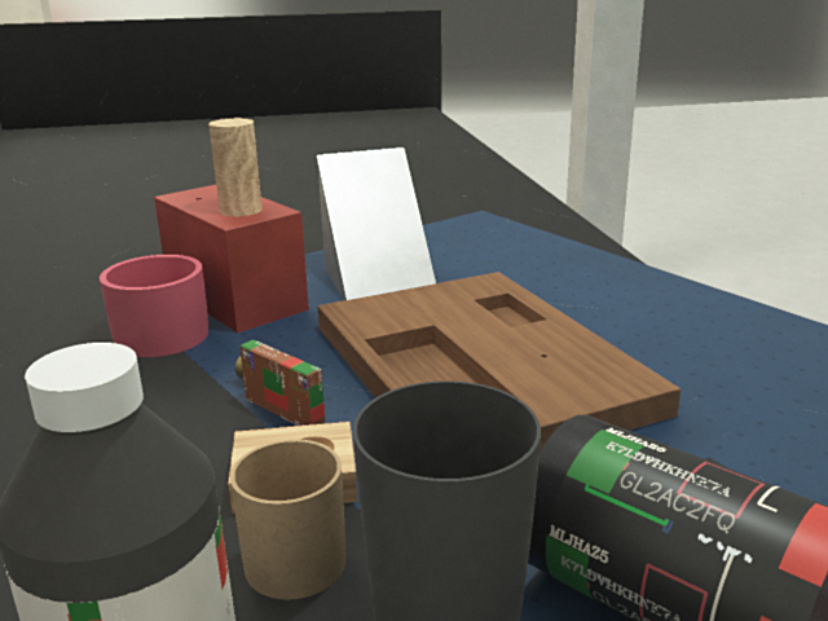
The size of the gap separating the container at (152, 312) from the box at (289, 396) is 8.9 cm.
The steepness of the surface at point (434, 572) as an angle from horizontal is 87°.
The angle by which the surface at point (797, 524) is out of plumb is 80°.
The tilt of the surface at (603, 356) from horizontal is 0°.
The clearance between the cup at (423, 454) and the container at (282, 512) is 2.8 cm.
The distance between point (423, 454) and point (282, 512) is 6.2 cm.
